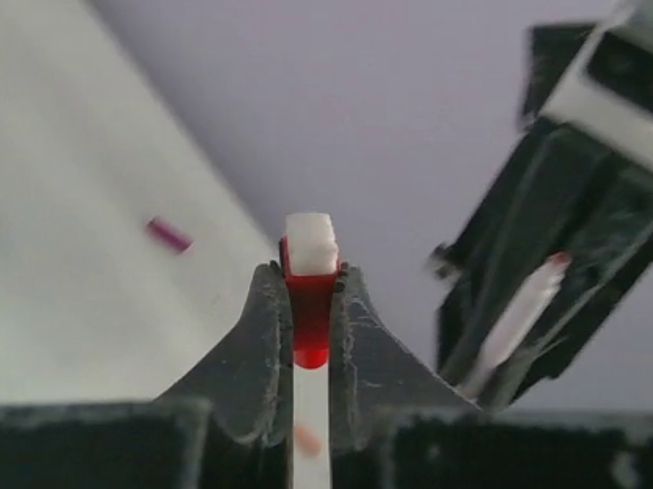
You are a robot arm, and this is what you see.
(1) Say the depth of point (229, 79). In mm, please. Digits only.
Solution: 799
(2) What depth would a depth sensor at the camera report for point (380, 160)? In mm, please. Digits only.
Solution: 762
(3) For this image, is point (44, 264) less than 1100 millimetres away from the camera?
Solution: yep
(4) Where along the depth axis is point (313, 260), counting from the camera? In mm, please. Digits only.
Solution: 133
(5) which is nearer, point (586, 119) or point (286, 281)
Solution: point (286, 281)
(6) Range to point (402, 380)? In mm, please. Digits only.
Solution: 88
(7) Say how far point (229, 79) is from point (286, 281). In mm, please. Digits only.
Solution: 706
